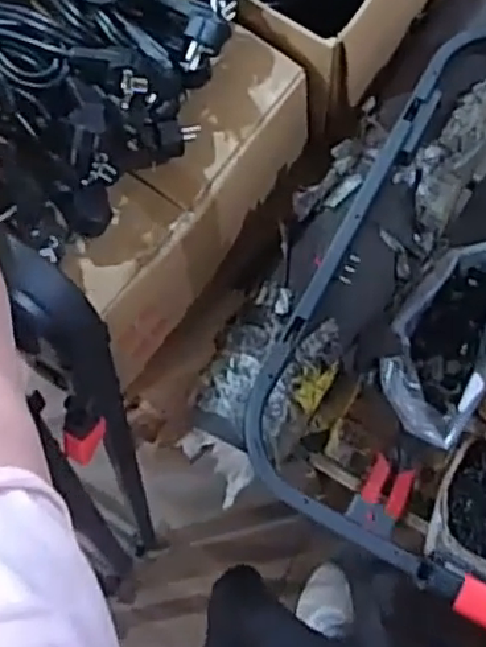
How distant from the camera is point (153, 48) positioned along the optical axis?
663mm

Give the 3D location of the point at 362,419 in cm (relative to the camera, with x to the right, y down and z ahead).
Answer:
(13.6, 10.7, 92.2)

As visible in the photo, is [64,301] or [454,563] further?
[454,563]

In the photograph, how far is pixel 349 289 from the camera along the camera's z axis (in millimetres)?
726

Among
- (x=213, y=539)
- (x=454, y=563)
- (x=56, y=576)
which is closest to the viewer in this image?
(x=56, y=576)

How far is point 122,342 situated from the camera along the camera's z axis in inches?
28.84

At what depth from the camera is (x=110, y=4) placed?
2.182 feet

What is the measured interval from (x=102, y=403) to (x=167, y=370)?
0.18m

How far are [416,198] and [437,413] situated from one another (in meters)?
0.24

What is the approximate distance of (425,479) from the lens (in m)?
0.92

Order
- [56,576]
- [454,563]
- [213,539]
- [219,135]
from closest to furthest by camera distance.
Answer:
1. [56,576]
2. [219,135]
3. [454,563]
4. [213,539]

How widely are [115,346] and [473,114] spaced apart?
39.7 cm

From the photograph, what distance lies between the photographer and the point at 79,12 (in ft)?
2.26

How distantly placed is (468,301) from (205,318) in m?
0.29

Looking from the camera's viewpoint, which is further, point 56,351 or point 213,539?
point 213,539

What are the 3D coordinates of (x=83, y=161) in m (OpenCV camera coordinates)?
(-0.126, -0.129, 0.642)

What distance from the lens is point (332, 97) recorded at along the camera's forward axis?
0.77 meters

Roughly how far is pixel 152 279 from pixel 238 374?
114 millimetres

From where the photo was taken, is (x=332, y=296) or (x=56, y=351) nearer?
(x=56, y=351)

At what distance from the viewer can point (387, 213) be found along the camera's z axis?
74.0 centimetres

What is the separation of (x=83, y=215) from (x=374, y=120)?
297 mm

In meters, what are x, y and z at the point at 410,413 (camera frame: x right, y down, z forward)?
(0.175, 0.093, 0.844)

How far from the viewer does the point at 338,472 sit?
0.90 metres
